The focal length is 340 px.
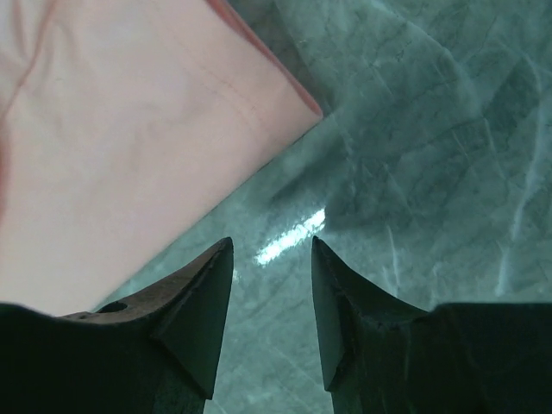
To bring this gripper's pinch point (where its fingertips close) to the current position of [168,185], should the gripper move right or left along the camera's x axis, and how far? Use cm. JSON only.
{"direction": "left", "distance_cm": 5.3}

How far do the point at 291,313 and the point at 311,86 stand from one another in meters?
0.122

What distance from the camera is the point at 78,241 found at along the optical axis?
8.46 inches

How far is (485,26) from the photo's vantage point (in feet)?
0.353

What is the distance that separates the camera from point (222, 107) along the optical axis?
14.6 centimetres

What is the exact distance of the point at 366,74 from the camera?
0.406 feet

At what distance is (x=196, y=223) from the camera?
180mm

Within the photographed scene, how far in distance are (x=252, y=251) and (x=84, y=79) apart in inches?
4.55

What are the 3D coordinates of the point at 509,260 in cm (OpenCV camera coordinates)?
(9.4, 2.3, 14.0)

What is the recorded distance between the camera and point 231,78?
0.139 metres

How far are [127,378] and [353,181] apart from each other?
11.1cm

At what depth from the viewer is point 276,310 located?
0.631ft

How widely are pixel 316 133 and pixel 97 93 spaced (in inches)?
4.20

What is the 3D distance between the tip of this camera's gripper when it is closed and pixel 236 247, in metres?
0.035

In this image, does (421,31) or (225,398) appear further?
(225,398)

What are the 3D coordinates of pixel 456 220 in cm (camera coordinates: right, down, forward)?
(7.1, 0.6, 13.8)

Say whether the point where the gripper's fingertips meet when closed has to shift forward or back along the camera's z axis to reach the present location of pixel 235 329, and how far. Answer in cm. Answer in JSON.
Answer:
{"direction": "forward", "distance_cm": 6.1}

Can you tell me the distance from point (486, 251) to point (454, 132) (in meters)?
0.054

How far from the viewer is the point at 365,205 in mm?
147

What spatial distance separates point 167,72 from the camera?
145 millimetres

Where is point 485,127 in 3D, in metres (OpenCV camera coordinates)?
(0.072, -0.028, 0.120)

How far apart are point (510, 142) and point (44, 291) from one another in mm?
307

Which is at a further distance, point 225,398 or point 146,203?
point 225,398

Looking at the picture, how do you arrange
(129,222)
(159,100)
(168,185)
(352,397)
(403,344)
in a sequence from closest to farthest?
(403,344) → (352,397) → (159,100) → (168,185) → (129,222)

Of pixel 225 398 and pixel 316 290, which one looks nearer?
pixel 316 290

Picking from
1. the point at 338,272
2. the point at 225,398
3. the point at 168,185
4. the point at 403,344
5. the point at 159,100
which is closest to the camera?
the point at 403,344

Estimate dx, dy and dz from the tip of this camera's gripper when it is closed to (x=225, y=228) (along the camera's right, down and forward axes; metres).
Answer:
(-0.024, -0.006, 0.027)
